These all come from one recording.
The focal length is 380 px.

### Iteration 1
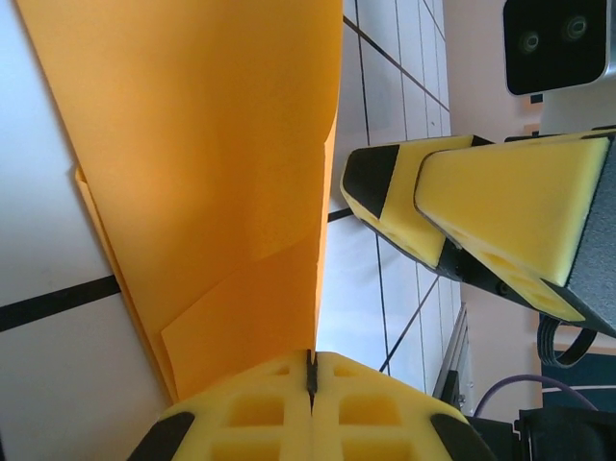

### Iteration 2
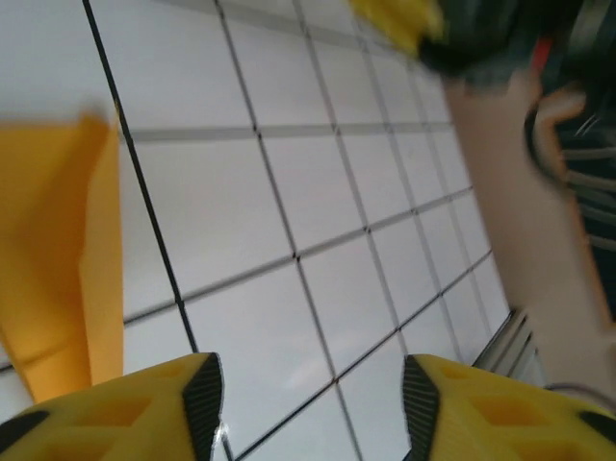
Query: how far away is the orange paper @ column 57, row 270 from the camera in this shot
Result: 179 millimetres
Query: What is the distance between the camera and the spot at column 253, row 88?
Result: 297 millimetres
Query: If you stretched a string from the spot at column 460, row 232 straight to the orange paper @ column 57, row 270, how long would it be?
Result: 463 millimetres
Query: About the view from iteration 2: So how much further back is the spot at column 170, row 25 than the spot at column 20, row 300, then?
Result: 86 millimetres
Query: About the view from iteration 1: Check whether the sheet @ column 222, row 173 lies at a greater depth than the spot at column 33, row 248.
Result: Yes
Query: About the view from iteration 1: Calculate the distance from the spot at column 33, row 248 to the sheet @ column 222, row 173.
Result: 45 millimetres
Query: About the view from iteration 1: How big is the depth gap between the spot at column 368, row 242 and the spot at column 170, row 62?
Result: 135 millimetres
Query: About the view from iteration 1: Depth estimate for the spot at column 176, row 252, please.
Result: 90 millimetres
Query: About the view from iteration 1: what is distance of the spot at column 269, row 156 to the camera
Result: 101 millimetres
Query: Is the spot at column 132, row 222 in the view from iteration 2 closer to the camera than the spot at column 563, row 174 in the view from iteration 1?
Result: No
